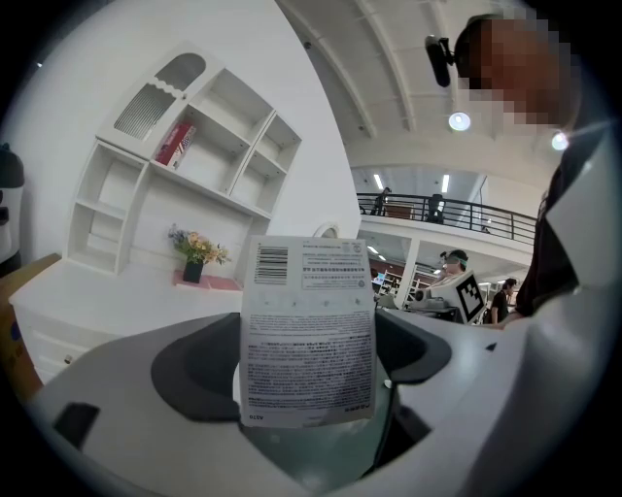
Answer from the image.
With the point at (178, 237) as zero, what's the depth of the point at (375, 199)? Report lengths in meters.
How much farther the point at (375, 199) is than the point at (178, 237) from the camera: 3.91 m.
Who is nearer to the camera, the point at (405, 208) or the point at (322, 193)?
Of the point at (405, 208) and the point at (322, 193), the one in front from the camera's view is the point at (322, 193).
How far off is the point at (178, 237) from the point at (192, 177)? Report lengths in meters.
Between the point at (192, 177) and the point at (178, 237), the distance is 0.36 m.
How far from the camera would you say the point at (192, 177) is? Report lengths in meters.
The scene depth at the point at (192, 177) is 0.68 m.
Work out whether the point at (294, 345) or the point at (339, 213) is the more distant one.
In terms of distance to the camera, between the point at (294, 345) and the point at (339, 213) the larger belongs to the point at (339, 213).
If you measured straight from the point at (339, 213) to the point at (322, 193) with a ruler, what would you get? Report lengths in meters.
Measured point to point, the point at (339, 213) and the point at (322, 193) are 0.47 m apart.
